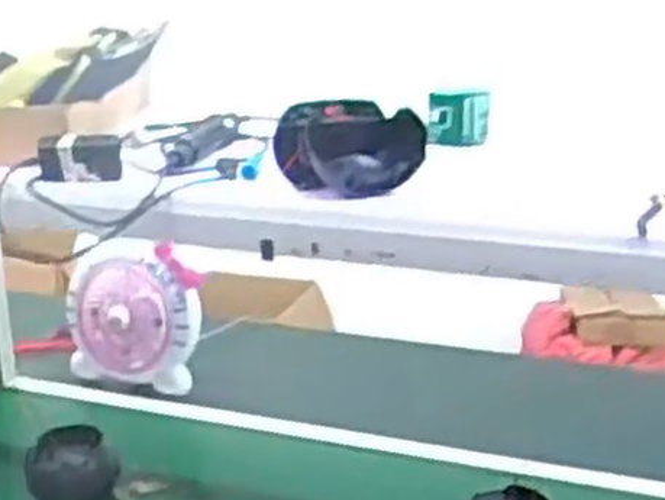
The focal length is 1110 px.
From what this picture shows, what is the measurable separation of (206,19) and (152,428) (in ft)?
2.361

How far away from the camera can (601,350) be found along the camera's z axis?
8.640ft

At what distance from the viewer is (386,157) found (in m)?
1.194

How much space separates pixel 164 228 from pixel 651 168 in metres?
0.535

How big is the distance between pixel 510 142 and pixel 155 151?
0.449 metres

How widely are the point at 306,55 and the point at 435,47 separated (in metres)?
0.196

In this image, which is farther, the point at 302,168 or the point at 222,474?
the point at 222,474

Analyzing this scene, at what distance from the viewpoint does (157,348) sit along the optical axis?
1819 mm

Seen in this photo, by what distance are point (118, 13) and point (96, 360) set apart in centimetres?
58.2

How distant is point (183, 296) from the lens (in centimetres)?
180.1

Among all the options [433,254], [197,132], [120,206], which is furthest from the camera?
[197,132]

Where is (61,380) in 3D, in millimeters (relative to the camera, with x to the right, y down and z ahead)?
(-460, 222, 1871)

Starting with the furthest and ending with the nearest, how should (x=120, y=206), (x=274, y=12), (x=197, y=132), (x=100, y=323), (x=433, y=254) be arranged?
(x=100, y=323) > (x=274, y=12) > (x=197, y=132) > (x=120, y=206) > (x=433, y=254)

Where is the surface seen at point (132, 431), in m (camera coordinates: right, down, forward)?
(-0.350, 0.318, 1.935)

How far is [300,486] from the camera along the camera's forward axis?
1.866m

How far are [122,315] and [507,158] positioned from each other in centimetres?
73.6

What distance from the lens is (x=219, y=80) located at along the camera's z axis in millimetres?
1635

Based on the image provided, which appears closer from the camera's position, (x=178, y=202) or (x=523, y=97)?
(x=178, y=202)

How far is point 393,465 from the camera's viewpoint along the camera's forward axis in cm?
178.3

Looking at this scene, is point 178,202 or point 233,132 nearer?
point 178,202

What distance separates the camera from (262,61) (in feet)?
5.314

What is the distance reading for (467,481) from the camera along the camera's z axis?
67.71 inches

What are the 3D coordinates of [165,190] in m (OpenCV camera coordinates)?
(-0.185, -0.066, 1.228)
